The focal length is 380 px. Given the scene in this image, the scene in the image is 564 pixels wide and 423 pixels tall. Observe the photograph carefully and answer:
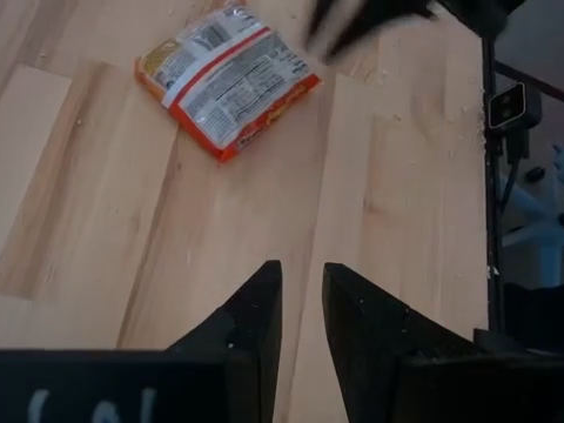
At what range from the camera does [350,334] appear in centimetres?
7.9

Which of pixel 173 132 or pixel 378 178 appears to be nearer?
pixel 173 132

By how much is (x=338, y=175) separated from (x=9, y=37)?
1.005 feet

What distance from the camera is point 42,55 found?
309mm

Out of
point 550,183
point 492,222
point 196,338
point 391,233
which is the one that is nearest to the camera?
point 196,338

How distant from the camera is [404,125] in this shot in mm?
419

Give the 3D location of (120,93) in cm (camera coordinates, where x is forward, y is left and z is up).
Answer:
(32.3, 13.9, 10.1)

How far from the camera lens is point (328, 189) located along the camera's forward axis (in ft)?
1.198

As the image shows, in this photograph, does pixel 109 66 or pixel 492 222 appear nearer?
pixel 109 66

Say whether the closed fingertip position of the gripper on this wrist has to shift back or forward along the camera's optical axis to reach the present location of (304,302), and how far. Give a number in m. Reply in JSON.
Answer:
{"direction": "forward", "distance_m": 0.217}

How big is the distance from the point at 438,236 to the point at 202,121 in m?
0.261

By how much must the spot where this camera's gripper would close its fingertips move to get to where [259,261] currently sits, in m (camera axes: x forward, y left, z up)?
(0.214, 0.027, -0.022)

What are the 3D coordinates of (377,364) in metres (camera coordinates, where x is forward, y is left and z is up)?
(0.066, -0.017, -0.027)

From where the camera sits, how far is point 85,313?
0.269 metres

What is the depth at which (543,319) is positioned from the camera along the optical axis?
0.408 m

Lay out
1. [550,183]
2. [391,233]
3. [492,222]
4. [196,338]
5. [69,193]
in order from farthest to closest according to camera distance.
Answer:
[550,183], [492,222], [391,233], [69,193], [196,338]

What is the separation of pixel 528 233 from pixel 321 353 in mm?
1439

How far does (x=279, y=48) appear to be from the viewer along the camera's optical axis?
35.7 cm

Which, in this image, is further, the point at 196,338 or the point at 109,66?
the point at 109,66

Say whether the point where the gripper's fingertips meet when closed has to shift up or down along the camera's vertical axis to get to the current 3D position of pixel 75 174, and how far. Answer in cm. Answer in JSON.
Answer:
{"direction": "up", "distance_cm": 4.9}

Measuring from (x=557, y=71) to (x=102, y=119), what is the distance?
250.8cm

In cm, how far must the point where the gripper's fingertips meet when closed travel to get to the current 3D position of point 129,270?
21.8

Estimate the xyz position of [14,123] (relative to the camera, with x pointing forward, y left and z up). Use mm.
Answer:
(288, 207, 68)

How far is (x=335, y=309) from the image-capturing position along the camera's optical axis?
0.091m

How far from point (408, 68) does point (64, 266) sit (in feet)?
1.335

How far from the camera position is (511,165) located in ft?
1.415

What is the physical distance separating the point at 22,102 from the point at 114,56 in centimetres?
8.4
